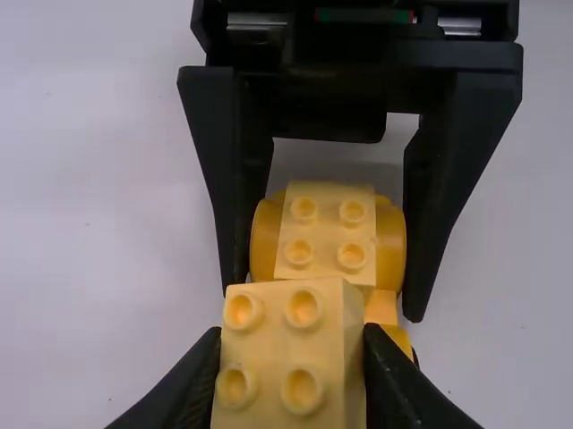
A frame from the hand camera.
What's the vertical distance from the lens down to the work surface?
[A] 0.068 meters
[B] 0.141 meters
[B] 0.141 meters
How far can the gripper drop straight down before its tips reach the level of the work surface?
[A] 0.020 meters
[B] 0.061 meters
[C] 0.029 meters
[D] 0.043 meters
[D] 0.043 meters
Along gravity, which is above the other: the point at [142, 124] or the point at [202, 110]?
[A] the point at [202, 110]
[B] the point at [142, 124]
[A] the point at [202, 110]
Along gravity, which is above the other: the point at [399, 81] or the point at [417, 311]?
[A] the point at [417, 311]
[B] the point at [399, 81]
[B] the point at [399, 81]
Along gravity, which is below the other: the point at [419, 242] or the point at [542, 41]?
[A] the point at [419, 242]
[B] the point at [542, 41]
[B] the point at [542, 41]
